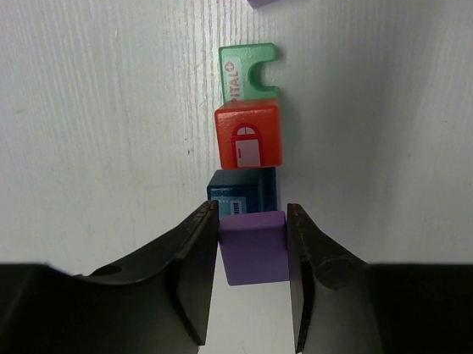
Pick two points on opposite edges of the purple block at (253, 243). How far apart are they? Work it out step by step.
Real size ≈ 3.3 cm
Endpoints: (251, 214), (257, 283)
Size in the image = √((257 - 251)² + (283 - 214)²) = 69 px
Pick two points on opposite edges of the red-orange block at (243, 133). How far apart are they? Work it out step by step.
Real size ≈ 2.9 cm
Endpoints: (218, 136), (279, 131)
Size in the image = √((279 - 218)² + (136 - 131)²) = 61 px
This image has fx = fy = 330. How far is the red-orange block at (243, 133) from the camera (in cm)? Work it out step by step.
Distance = focal length × real size / size in the image = 330 × 2.9 / 61 = 15.7 cm
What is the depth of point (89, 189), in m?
0.236
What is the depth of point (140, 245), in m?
0.250
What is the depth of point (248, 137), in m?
0.157
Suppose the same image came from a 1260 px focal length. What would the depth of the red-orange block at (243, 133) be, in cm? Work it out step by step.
Distance = focal length × real size / size in the image = 1260 × 2.9 / 61 = 59.9 cm
